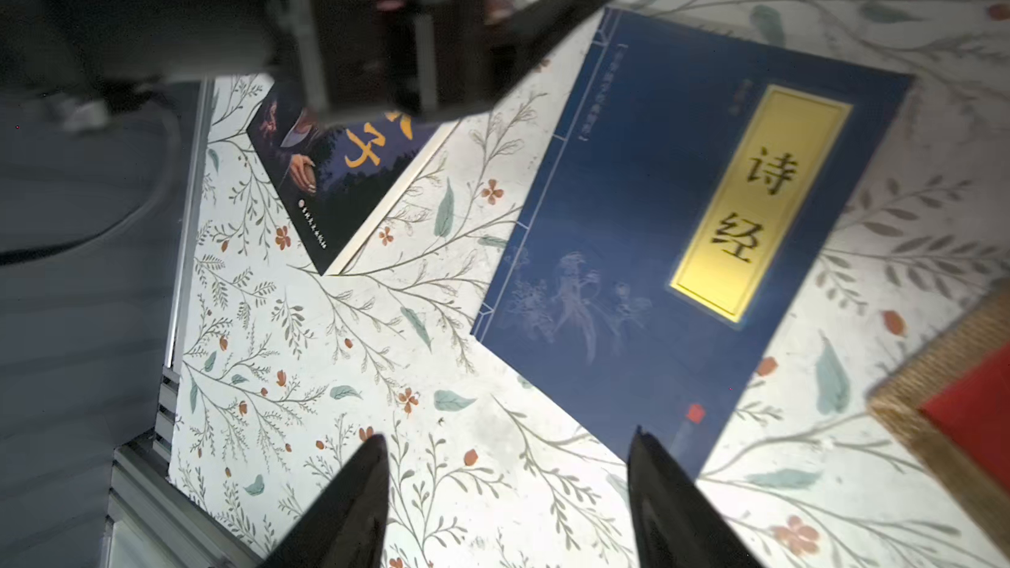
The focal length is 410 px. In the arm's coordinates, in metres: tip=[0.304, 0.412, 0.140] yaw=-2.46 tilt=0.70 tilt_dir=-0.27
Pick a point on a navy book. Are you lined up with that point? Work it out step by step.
Navy book: pixel (676, 222)
Where the gripper would land if lowered straight down: (629, 356)
Offset right in the image ≈ 0.025 m
Offset up in the image ≈ 0.063 m
Image right, in the arm's axes = (cos(yaw), sin(yaw)) = (cos(-2.46), sin(-2.46)) = (-0.777, -0.630)
Image up, in the arm's axes = (-sin(yaw), cos(yaw)) = (0.630, -0.777)
Move = offset right · image right + offset up · image up = 0.025 · (-0.777, -0.630) + 0.063 · (0.630, -0.777) = (0.020, -0.065) m
New position = tip + move = (0.304, 0.412) + (0.020, -0.065) = (0.324, 0.347) m
Length of the move = √(0.020² + (-0.065)²) = 0.068 m
Lined up (within 0.02 m)? 0.068 ≥ 0.02, so no
